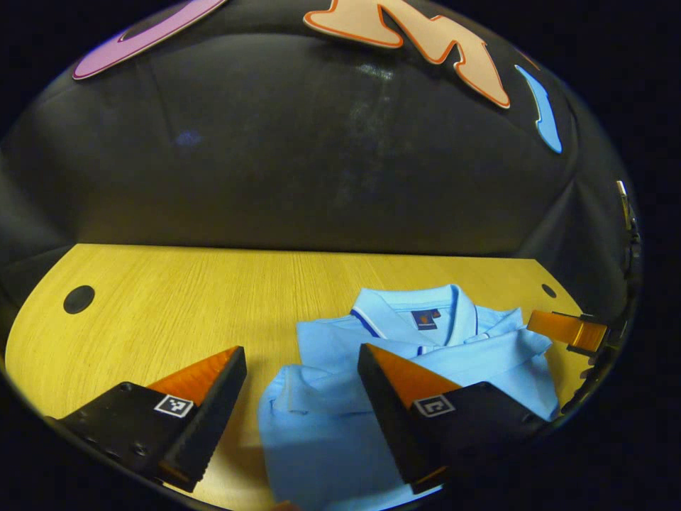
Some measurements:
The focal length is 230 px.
The camera is separated from the point at x=473, y=193 by 0.284 m.
The camera is separated from the point at x=397, y=275 by 0.292 m.
The camera is separated from the point at x=345, y=353 by 0.167 m.
The camera is separated from the point at x=296, y=171 by 0.215 m.
The camera is separated from the point at x=467, y=145 by 0.232 m.
